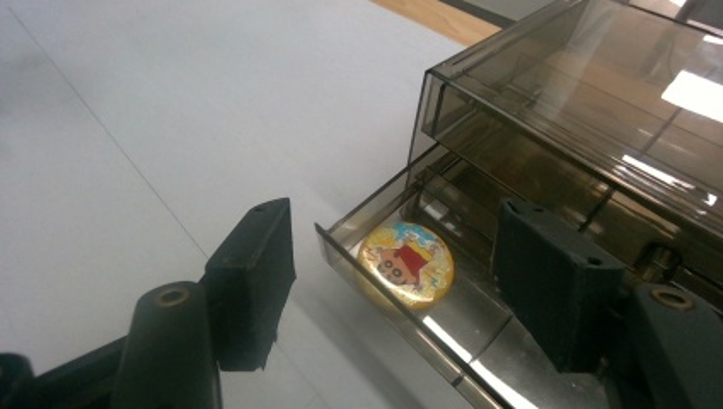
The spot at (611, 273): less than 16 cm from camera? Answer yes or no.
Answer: yes
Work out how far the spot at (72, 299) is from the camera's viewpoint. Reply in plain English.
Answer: I'd estimate 19.5 cm.
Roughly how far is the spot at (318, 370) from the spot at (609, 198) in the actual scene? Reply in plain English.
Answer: Somewhere around 14.2 cm.
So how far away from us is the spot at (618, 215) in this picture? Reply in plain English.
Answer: Maybe 12.4 cm.
